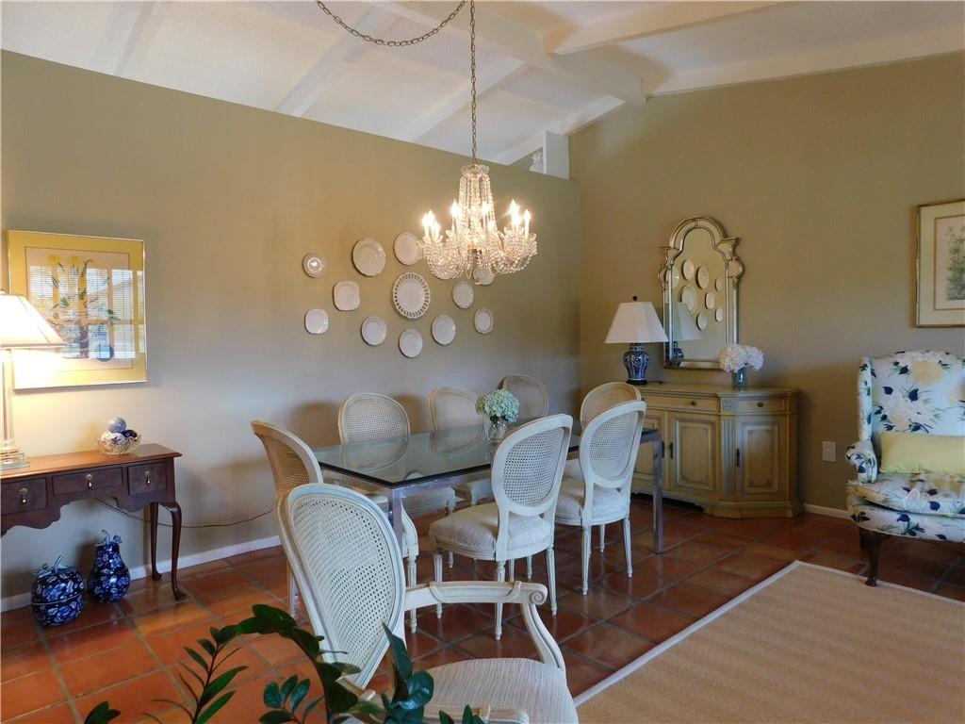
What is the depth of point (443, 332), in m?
4.87
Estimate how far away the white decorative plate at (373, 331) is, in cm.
444.8
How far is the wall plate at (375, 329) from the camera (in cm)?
444.8
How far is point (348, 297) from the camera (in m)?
4.28
